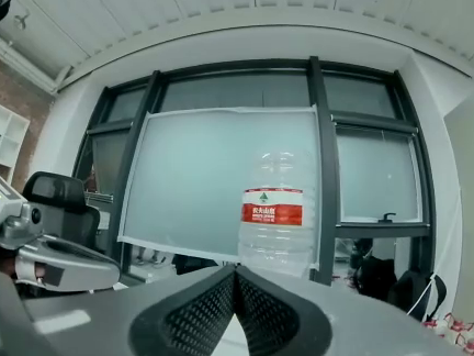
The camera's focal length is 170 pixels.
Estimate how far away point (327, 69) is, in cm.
129.8
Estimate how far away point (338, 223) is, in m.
0.957
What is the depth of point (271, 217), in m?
0.428
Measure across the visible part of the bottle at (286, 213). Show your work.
Real size ≈ 21.0 cm
Endpoints: (242, 210), (314, 215)
Size in the image = √((314 - 242)² + (215 - 210)²) = 72 px
